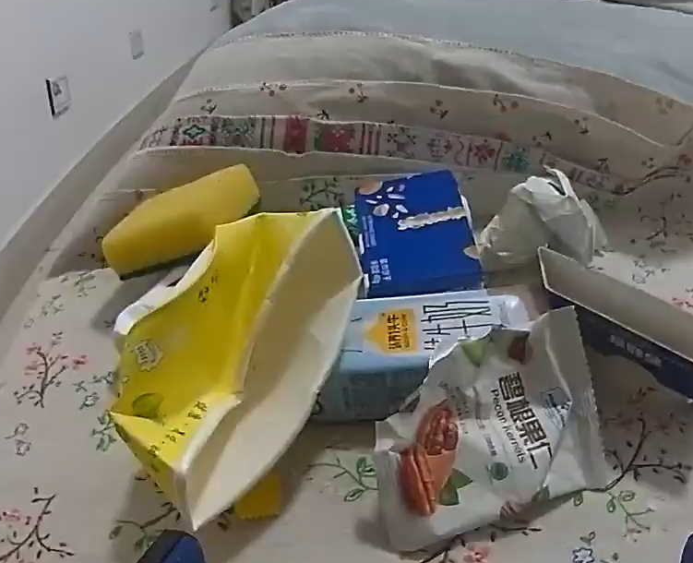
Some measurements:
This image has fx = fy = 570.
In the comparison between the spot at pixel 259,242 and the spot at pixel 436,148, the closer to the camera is the spot at pixel 259,242.
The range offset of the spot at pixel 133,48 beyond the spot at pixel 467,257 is 1265 mm.
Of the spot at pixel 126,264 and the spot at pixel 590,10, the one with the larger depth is the spot at pixel 590,10.
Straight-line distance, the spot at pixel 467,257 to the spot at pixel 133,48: 1615 mm.
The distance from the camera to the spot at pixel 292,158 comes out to 361 mm.
